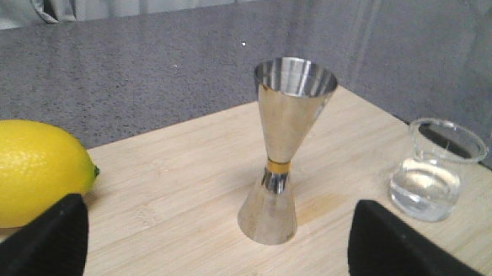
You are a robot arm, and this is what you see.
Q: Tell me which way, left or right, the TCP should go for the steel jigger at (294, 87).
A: Looks like right.
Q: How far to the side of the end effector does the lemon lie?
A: About 116 mm to the left.
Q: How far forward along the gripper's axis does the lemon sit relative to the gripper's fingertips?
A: 116 mm.
